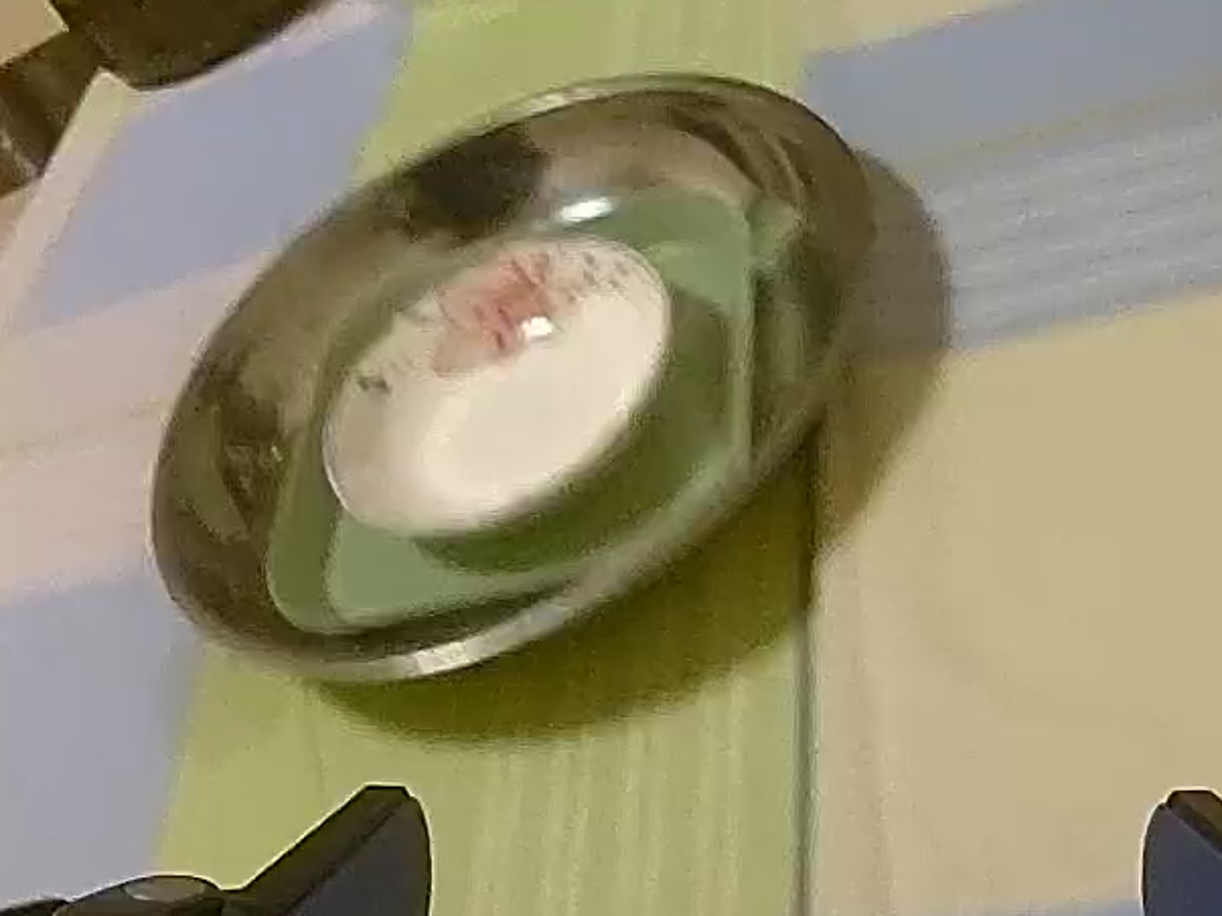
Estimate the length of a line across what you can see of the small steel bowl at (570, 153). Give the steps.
Actual span: about 21.3 cm
Opposite edges: (164, 576), (867, 181)
Apparent span = sqrt((867 - 164)^2 + (576 - 181)^2) = 806 px
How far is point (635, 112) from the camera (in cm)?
45.0
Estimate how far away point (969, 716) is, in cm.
30.2
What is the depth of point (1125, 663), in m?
0.295
